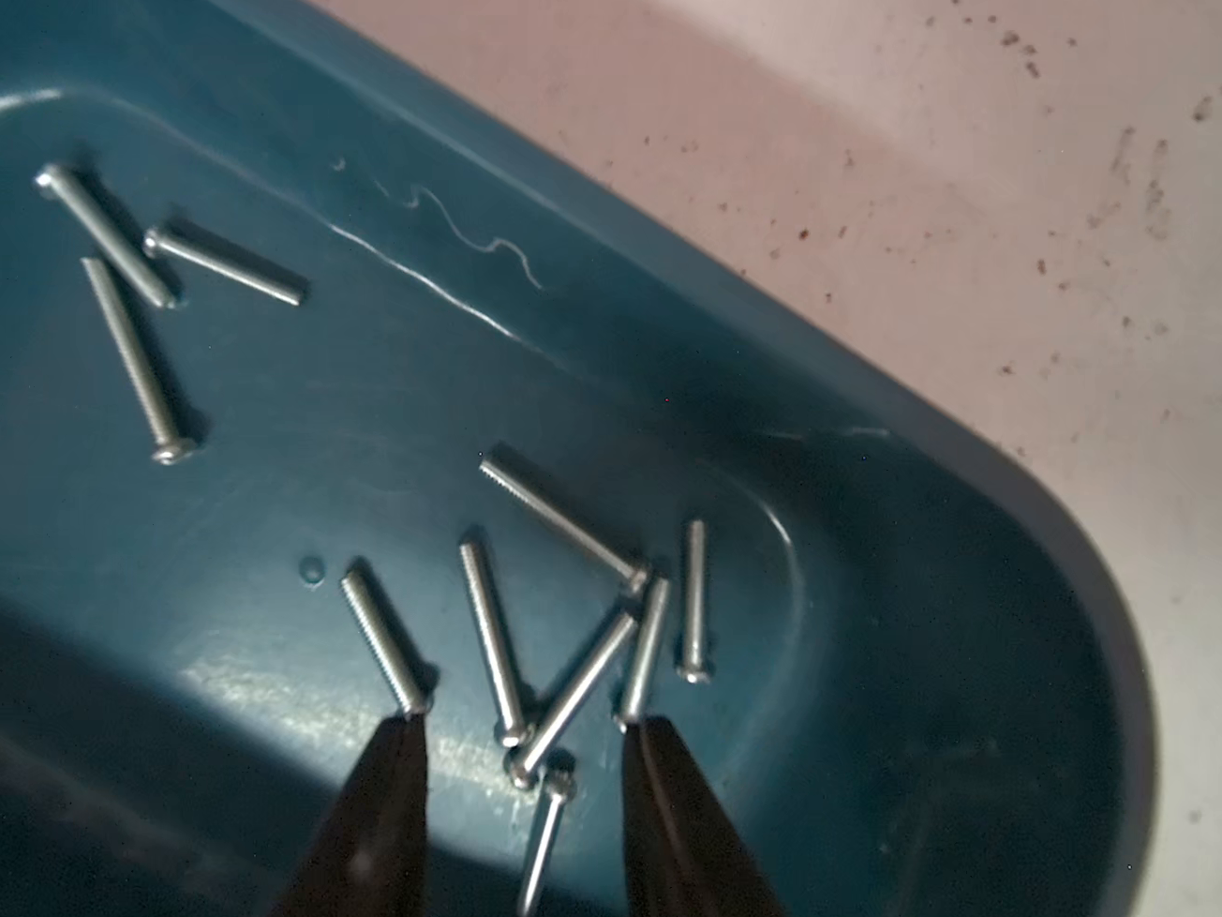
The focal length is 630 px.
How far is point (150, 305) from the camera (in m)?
0.135
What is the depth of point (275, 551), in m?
0.140
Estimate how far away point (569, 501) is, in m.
0.142
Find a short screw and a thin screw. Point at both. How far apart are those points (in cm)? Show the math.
Short screw: at (158, 243), depth: about 13.3 cm
Thin screw: at (171, 446), depth: about 13.6 cm
Difference across the image: about 4.0 cm
Depth difference = 13.6 - 13.3 = 0.3 cm
Straight-line distance = sqrt(difference across the image^2 + depth difference^2) = sqrt(4.0^2 + 0.3^2) = 4.0 cm
